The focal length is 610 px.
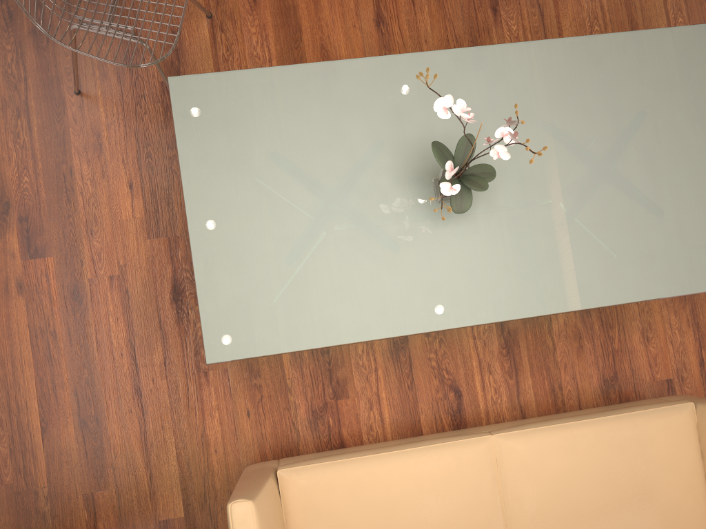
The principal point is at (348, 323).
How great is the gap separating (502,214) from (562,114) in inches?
16.1

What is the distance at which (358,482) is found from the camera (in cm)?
206

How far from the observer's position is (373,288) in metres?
1.97

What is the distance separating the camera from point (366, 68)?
2.02m

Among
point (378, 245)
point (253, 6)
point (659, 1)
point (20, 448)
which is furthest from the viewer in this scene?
point (659, 1)

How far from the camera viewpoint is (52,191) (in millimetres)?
2448

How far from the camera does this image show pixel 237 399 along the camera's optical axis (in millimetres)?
2458

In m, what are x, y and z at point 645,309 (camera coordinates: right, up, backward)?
(1.29, 0.06, -2.64)

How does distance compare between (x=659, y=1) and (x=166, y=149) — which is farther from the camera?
(x=659, y=1)

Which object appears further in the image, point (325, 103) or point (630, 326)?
point (630, 326)

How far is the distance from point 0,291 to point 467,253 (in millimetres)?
1816

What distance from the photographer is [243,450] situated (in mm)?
2447

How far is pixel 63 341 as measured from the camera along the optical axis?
2414 millimetres

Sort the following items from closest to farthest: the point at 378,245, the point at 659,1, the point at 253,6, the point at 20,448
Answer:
1. the point at 378,245
2. the point at 20,448
3. the point at 253,6
4. the point at 659,1

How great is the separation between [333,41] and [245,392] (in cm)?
153

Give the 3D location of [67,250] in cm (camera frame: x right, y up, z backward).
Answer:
(-113, 29, -244)

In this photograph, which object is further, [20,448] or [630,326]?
[630,326]

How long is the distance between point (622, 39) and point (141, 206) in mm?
1897

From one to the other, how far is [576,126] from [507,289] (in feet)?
2.02

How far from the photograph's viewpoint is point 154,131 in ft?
8.20

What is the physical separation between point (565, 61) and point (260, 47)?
124cm

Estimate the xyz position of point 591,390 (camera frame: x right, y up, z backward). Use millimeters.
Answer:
(1037, -287, -2593)

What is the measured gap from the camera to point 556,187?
2048mm
